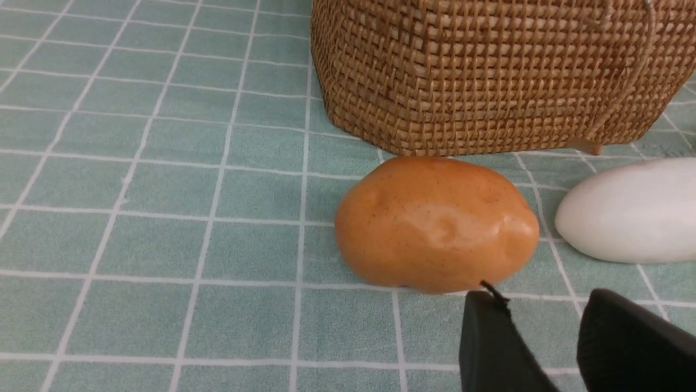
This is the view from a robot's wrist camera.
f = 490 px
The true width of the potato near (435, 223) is 6.2cm.
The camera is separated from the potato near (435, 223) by 20.6cm.
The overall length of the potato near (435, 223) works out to 9.2cm.
